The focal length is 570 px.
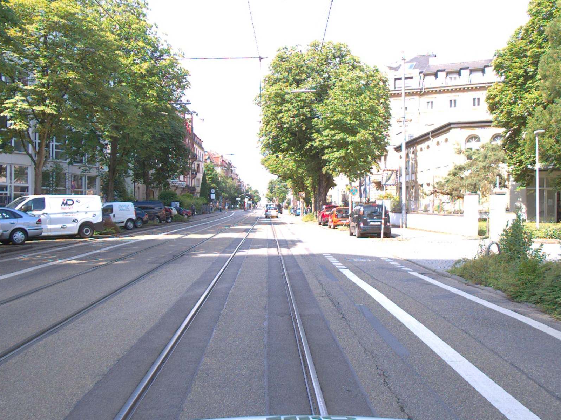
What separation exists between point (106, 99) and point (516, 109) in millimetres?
25365

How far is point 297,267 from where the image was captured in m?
13.9

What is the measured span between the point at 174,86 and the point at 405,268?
28.9 meters

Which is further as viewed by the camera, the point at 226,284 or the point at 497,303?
the point at 226,284

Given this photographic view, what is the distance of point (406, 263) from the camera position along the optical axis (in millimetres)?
16462

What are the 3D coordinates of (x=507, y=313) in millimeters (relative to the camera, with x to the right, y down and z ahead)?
(3333, 1451, 8301)

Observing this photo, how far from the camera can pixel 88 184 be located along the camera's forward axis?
182ft

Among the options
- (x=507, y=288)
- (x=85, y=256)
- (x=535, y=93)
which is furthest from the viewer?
(x=535, y=93)

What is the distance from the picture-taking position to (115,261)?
1510cm

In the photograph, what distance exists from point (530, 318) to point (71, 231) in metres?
22.5

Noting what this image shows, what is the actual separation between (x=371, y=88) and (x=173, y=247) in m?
37.6

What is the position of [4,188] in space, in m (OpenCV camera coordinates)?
(-19.80, -1.50, 40.67)

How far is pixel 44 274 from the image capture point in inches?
483

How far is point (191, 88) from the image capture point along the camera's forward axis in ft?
141

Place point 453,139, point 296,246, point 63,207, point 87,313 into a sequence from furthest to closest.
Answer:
point 453,139 → point 63,207 → point 296,246 → point 87,313

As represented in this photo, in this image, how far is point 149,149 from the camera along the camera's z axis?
51007 millimetres

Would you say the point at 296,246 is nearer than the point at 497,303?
No

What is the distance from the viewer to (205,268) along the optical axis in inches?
532

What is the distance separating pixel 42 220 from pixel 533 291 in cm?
1952

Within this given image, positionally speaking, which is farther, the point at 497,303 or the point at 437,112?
the point at 437,112

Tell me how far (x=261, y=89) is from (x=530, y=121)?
88.0ft

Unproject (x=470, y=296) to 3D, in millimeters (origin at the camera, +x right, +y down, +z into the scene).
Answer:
(3349, 1466, 10006)

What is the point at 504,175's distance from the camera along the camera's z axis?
45.7 metres
